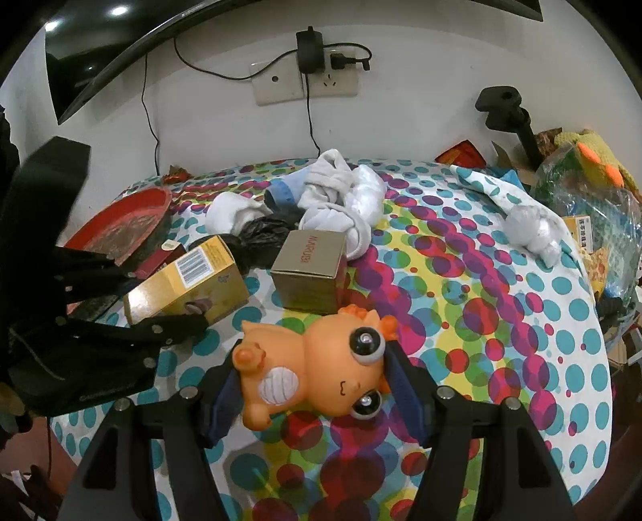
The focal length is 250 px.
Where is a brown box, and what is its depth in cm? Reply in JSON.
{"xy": [311, 265], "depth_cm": 15.7}
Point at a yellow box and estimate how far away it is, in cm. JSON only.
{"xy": [204, 281], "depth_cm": 14.4}
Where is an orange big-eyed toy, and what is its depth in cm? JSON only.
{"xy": [331, 366], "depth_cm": 9.8}
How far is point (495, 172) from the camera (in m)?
0.309
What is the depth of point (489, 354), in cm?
13.7
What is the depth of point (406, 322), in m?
0.167
